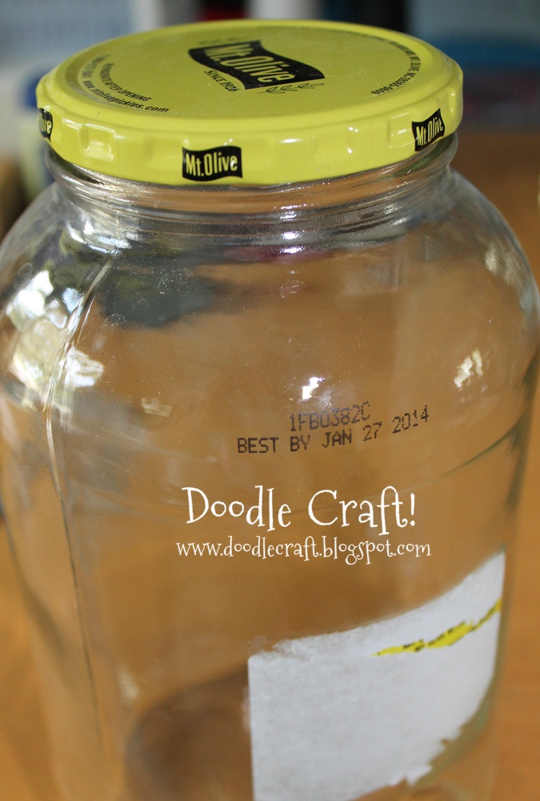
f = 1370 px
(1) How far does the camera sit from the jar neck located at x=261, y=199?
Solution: 0.364 meters
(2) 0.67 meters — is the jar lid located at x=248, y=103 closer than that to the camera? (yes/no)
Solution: yes
